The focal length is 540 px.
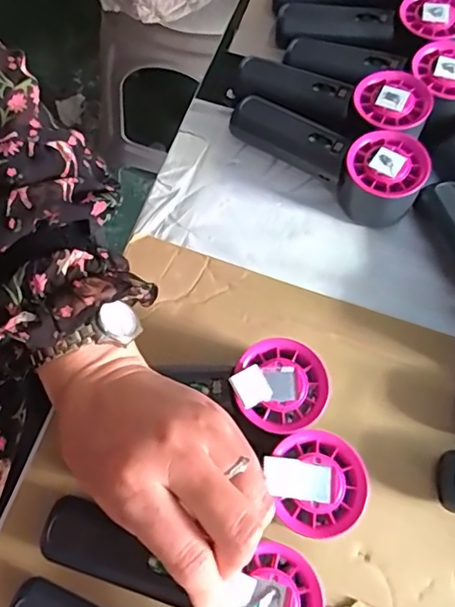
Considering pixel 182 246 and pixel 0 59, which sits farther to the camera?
pixel 182 246

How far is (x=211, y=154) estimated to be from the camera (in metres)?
0.448

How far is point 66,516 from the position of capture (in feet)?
1.057

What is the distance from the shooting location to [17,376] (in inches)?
12.55

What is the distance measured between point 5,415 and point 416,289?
0.315 meters

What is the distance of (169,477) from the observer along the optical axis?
0.813 feet

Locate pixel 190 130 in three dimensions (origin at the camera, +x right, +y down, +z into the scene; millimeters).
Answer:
(-32, -149, 455)

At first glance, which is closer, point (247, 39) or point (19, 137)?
point (19, 137)

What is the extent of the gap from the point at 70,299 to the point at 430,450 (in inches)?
10.29

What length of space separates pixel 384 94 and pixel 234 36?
17.1cm

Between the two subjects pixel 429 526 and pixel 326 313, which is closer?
pixel 429 526

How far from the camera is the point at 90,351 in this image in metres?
0.302

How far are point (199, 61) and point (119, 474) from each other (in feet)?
2.616

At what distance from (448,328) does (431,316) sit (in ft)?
0.047

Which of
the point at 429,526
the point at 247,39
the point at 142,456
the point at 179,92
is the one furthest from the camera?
the point at 179,92

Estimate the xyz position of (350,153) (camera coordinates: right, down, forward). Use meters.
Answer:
(0.090, -0.111, 0.399)

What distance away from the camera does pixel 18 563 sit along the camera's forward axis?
0.337 metres

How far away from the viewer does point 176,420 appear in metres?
0.265

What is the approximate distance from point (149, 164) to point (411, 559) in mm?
975

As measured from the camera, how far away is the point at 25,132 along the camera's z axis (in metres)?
0.310

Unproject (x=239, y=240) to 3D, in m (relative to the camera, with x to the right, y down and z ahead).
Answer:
(0.009, -0.050, 0.424)

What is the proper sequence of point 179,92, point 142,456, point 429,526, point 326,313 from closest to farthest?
point 142,456 → point 429,526 → point 326,313 → point 179,92

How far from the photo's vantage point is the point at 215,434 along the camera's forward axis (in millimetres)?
268
